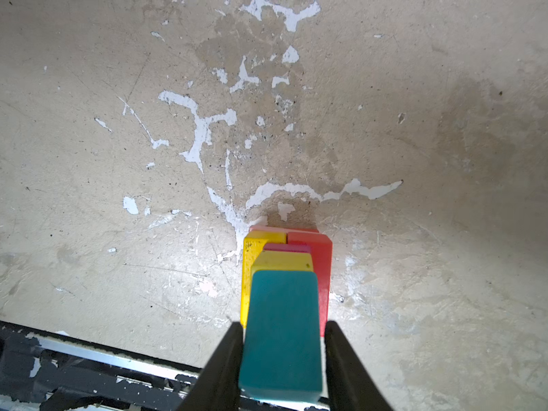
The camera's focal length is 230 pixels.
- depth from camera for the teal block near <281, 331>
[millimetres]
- 90 mm
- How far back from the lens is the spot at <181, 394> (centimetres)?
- 22.3 cm
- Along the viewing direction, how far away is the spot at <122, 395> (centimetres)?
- 22.5 cm
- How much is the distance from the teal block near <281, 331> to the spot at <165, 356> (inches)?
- 7.5 in
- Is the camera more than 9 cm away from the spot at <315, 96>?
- Yes
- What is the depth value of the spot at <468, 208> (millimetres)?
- 203 mm
